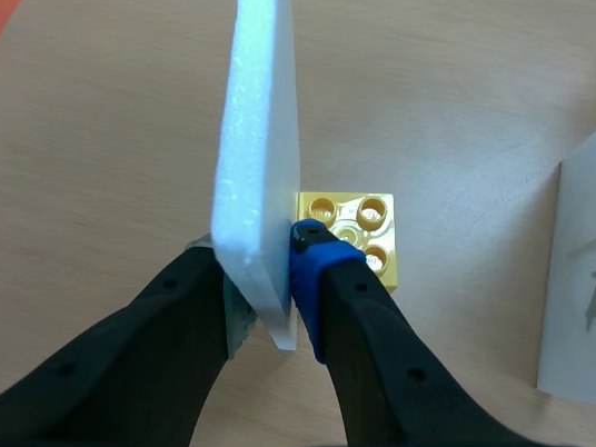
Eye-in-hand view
The camera's distance to the surface at (93, 190) is greater than its distance to the surface at (475, 377) by 27 mm.
From where the picture was taken, the surface at (449, 279) is about 166 mm away.
A straight line from the surface at (16, 310) to the surface at (449, 279) would be 165 mm long.
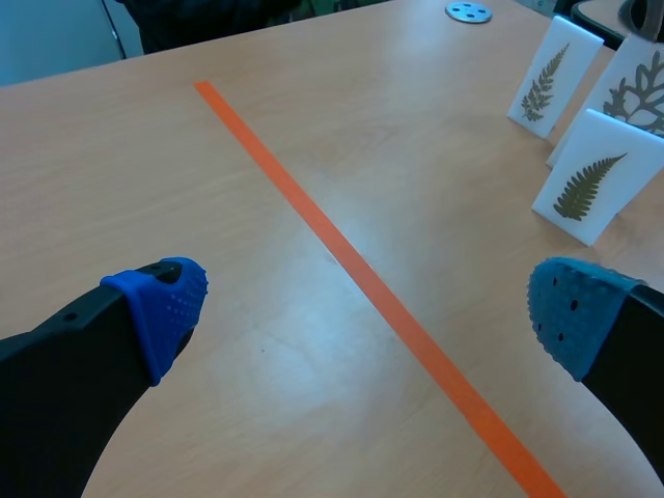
From where the picture was taken, the surface at (327, 46) is about 549 mm away.
A straight line from the surface at (109, 227) to the surface at (209, 439) would be 202 mm long.
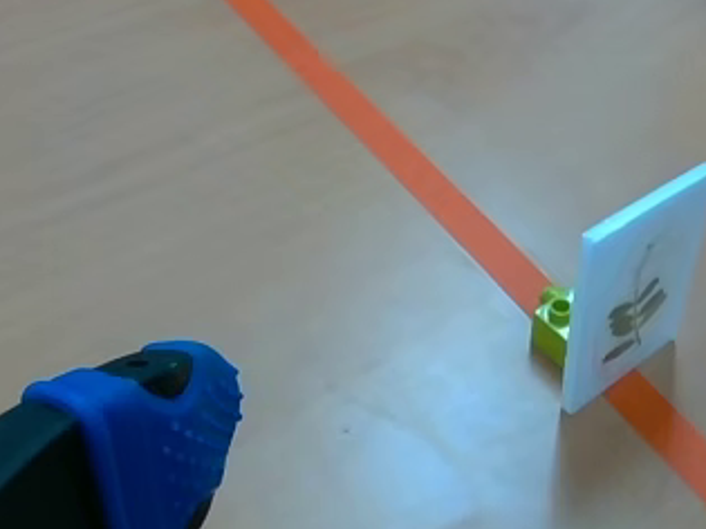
From where the picture was taken, the surface at (19, 270) is about 397 mm away.
A straight line from the surface at (16, 88) to the surface at (128, 191) would be 100 mm long.
